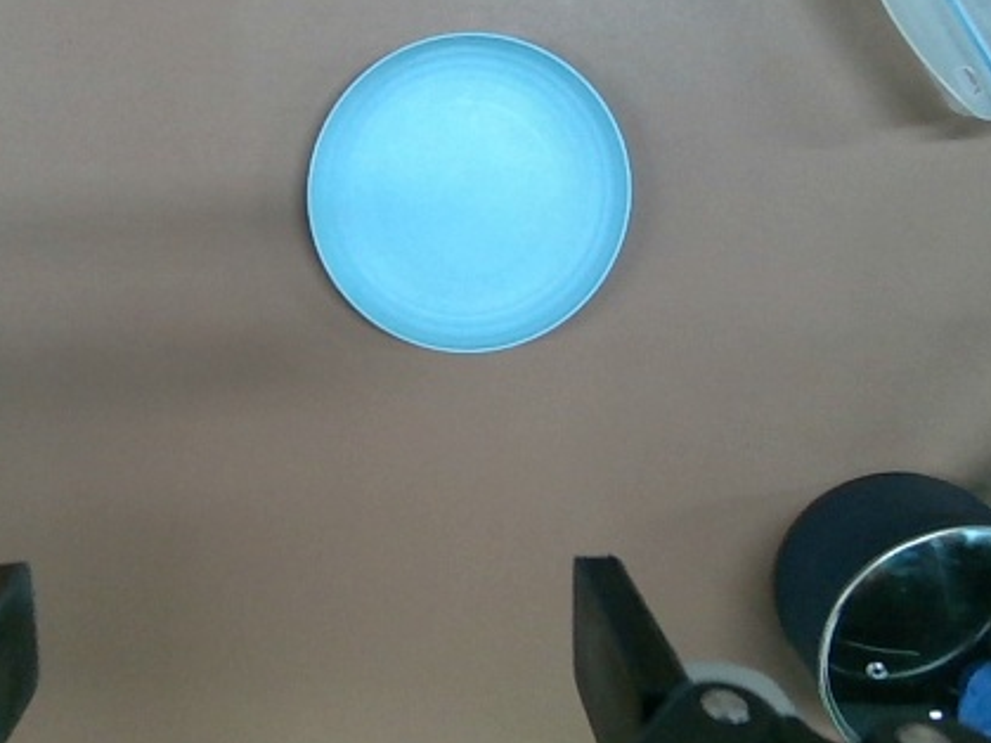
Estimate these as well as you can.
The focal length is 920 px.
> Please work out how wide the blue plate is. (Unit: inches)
8.0
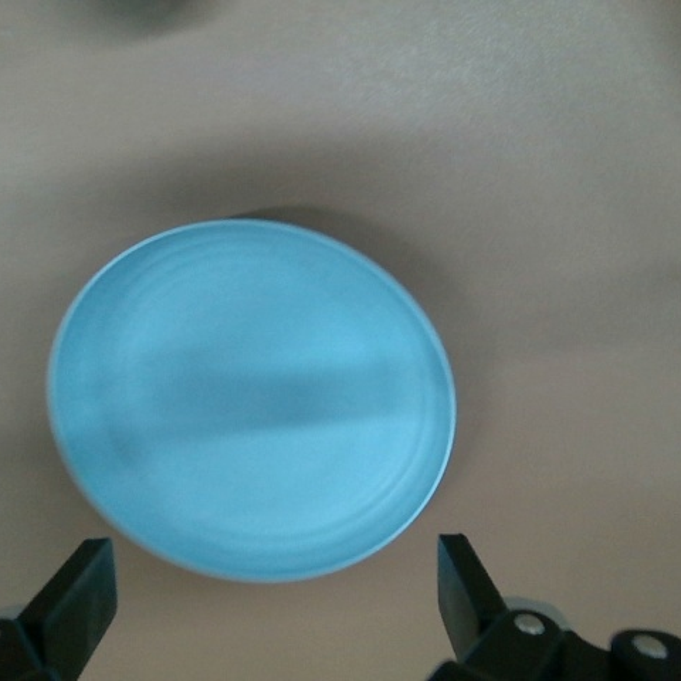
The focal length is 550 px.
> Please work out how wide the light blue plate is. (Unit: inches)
8.1
